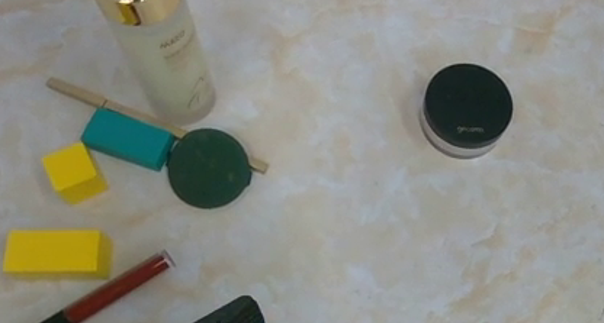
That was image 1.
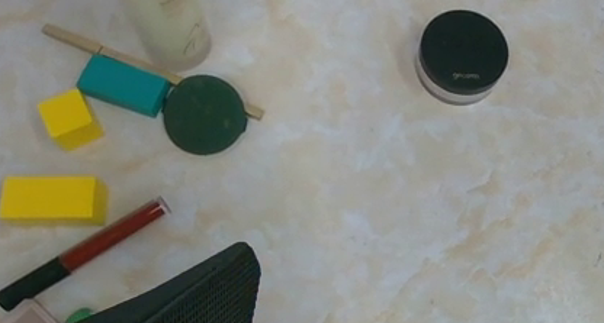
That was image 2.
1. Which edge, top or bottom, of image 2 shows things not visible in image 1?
bottom
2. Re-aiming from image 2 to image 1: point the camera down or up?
up
